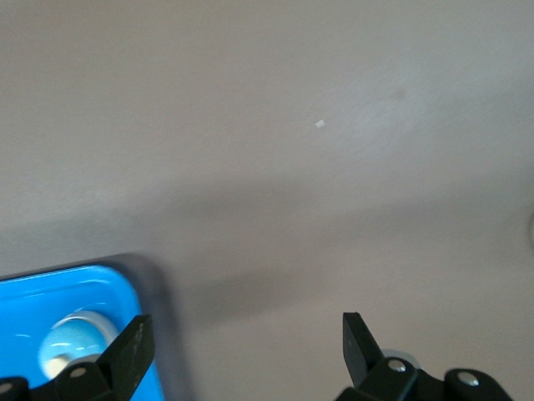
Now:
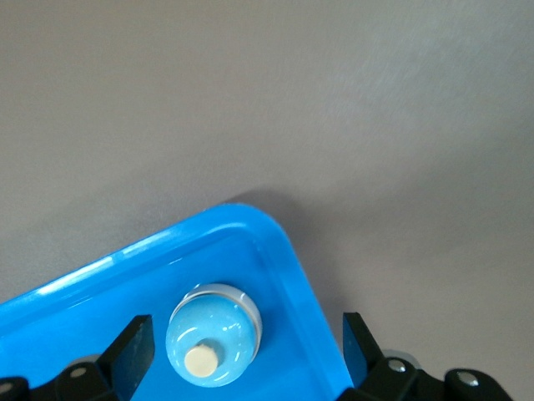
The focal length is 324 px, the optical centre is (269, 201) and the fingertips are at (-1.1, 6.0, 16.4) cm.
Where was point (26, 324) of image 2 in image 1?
out of view
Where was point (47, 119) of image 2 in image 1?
out of view
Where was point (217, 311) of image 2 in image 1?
[81, 334]
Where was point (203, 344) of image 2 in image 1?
[63, 356]
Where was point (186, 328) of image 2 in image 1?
[55, 342]
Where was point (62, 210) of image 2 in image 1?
out of view
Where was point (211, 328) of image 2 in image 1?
[72, 345]
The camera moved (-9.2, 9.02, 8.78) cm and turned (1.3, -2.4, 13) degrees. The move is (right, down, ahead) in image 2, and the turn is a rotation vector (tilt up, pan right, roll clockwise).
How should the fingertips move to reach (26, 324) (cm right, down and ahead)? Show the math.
Match in image 1: out of view, so can't triangulate
Estimated depth ≈ 23.4 cm
Right of the camera ≈ -17.8 cm
Down from the camera ≈ 9.0 cm
Offset = (right, down, depth) - fingertips = (-17.8, 9.0, 23.4) - (-1.1, 6.0, 16.4) = (-16.7, 3.0, 7.0) cm
Between the fingers? no
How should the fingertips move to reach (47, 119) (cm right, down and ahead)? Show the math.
Match in image 1: out of view, so can't triangulate
Estimated depth ≈ 22.5 cm
Right of the camera ≈ -15.6 cm
Down from the camera ≈ -5.8 cm
Offset = (right, down, depth) - fingertips = (-15.6, -5.8, 22.5) - (-1.1, 6.0, 16.4) = (-14.5, -11.8, 6.1) cm
Between the fingers? no
